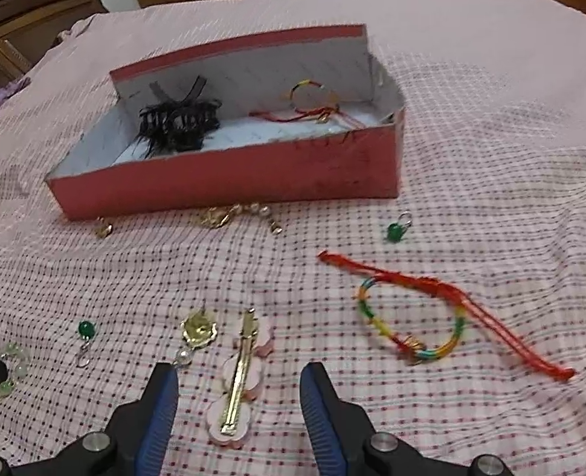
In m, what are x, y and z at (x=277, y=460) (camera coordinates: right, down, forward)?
(-0.003, 0.080, 0.117)

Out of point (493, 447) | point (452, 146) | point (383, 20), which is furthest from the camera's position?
point (383, 20)

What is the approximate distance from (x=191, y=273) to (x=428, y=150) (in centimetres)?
18.9

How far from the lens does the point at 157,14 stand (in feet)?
3.377

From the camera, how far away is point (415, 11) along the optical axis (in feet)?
2.001

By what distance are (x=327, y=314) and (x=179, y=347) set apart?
0.070 meters

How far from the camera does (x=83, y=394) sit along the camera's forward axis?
14.3 cm

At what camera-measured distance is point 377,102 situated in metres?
0.319

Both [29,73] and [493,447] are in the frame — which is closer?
[493,447]

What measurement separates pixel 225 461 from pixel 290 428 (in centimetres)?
2.8

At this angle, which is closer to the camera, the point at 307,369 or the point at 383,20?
the point at 307,369

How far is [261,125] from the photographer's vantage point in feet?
1.106

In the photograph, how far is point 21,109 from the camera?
58.0 centimetres

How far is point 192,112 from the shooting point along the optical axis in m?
0.319

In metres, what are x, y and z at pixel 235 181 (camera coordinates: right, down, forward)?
(-0.036, -0.036, 0.232)

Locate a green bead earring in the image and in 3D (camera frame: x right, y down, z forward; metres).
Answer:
(86, 329), at (-0.111, 0.048, 0.174)

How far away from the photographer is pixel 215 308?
0.176m

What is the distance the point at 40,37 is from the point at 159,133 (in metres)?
1.227

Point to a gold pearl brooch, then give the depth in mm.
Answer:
(197, 331), 166 mm
